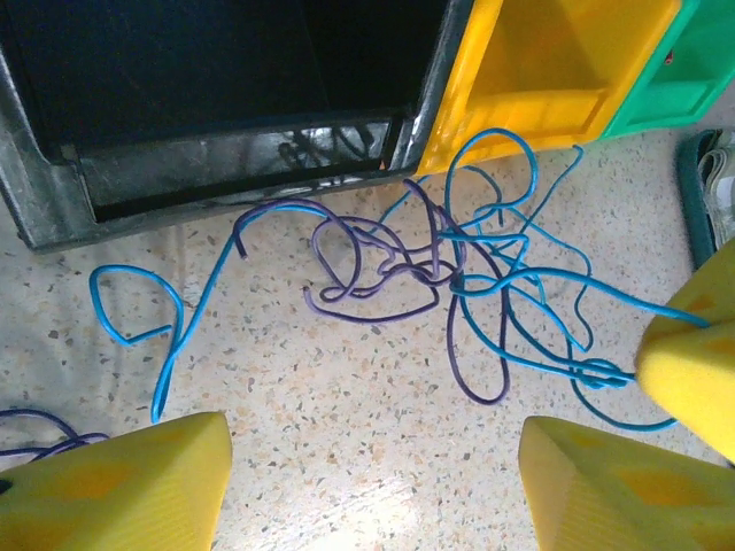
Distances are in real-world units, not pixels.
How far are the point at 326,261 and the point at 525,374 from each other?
0.400 feet

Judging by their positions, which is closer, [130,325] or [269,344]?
[130,325]

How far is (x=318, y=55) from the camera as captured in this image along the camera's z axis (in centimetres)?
17.7

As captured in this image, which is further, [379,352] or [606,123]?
[606,123]

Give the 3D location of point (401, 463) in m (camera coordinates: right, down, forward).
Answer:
(0.014, 0.078, 0.184)

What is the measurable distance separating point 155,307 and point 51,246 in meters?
0.042

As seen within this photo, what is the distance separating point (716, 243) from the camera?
0.325m

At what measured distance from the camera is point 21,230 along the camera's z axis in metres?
0.099

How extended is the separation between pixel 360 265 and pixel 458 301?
0.187ft

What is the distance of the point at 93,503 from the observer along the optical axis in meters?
0.060

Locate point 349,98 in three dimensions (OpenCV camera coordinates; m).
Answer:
(-0.007, -0.067, 0.169)

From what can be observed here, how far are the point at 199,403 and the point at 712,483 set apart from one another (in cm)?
13.5

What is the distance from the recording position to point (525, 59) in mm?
234

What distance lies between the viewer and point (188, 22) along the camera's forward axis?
0.512 feet

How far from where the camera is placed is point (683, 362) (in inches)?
3.66

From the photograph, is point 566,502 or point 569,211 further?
point 569,211

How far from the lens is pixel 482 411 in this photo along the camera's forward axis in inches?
8.23
